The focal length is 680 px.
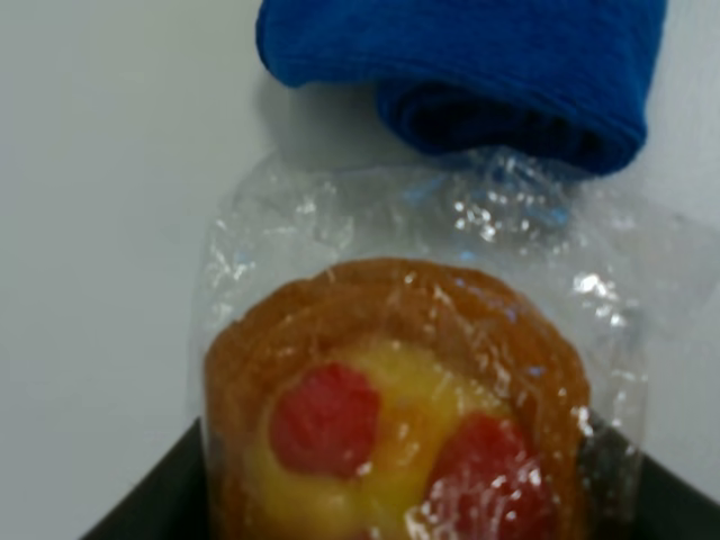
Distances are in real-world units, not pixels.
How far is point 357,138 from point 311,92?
0.069 feet

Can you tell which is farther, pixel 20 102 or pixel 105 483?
pixel 20 102

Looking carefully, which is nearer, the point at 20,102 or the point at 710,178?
the point at 710,178

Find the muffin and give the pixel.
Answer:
(394, 415)

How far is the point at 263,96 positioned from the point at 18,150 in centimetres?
8.5

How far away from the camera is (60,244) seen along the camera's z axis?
0.690 feet

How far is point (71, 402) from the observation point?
0.20 meters

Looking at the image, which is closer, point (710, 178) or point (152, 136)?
point (710, 178)

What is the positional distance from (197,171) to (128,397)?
0.07 meters

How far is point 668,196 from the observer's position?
0.547 feet

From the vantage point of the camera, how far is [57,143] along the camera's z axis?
21.8cm

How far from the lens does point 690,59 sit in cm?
17.1

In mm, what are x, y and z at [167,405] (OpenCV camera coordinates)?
(-53, 39, 190)

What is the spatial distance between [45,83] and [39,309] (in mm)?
75

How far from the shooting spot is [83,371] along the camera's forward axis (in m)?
0.20

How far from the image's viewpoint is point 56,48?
22.6 centimetres

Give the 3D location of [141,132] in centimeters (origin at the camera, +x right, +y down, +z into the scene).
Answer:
(-6.7, -4.1, 21.1)

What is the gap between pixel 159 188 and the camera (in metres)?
0.20
